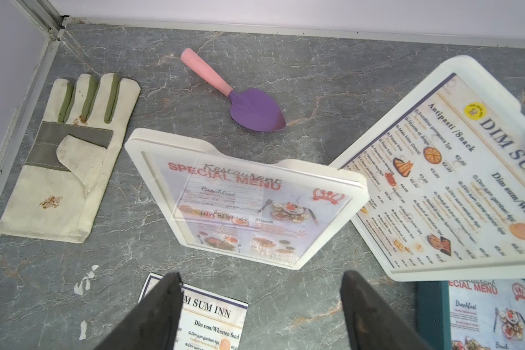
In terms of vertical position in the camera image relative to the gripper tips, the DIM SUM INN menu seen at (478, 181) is further up.
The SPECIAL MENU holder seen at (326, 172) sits 8.3 cm from the gripper's fingertips.
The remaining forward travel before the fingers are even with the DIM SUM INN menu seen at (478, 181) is 10.2 cm.
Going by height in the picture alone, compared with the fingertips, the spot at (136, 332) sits lower.
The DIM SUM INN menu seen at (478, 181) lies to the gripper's right.
